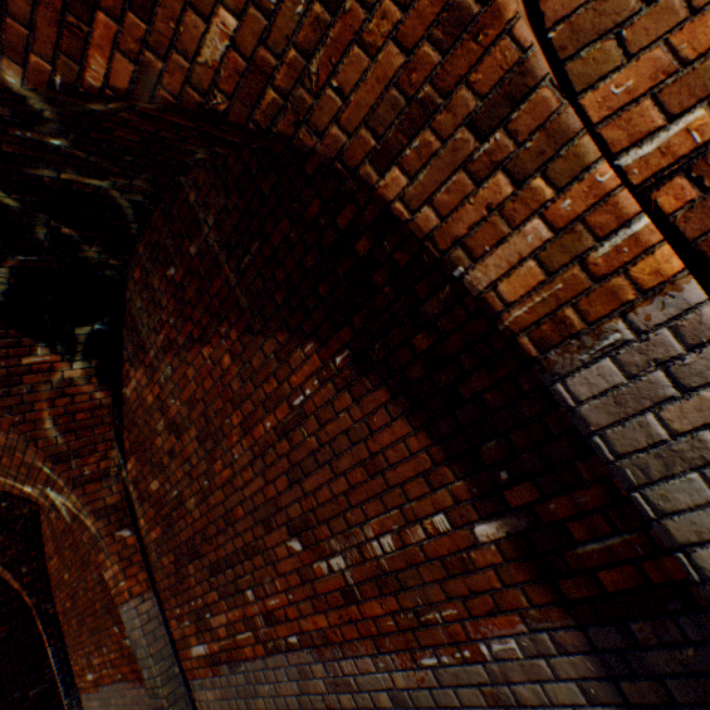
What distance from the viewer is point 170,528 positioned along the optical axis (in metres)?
3.72

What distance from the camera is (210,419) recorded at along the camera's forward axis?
3.03 m

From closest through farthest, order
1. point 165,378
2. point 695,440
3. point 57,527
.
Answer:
point 695,440 → point 165,378 → point 57,527

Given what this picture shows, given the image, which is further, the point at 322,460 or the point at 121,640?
the point at 121,640

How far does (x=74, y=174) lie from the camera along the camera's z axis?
2.52 meters

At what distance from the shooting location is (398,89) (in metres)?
1.33

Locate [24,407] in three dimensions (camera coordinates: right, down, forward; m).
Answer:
(-3.00, 0.47, 3.66)

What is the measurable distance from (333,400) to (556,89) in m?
1.61

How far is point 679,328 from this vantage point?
1.06m

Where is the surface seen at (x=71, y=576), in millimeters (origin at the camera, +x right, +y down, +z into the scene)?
(-4326, 3362, 6194)

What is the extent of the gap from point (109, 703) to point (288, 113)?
7.76 metres

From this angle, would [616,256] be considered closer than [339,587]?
Yes

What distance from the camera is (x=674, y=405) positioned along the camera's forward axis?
43.1 inches

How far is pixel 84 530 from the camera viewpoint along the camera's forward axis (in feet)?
14.3

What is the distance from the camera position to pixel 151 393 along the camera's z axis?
3627mm

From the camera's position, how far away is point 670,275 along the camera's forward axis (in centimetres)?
105

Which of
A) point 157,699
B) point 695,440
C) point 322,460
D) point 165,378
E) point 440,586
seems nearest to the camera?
point 695,440

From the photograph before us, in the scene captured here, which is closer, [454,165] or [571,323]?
[571,323]

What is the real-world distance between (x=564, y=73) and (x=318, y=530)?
2404 mm

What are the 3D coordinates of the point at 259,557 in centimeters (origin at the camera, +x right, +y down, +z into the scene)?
(-67, 141, 285)

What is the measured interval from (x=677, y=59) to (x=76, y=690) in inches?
396

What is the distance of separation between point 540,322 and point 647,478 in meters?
0.53

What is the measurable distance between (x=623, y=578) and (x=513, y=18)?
5.97 ft
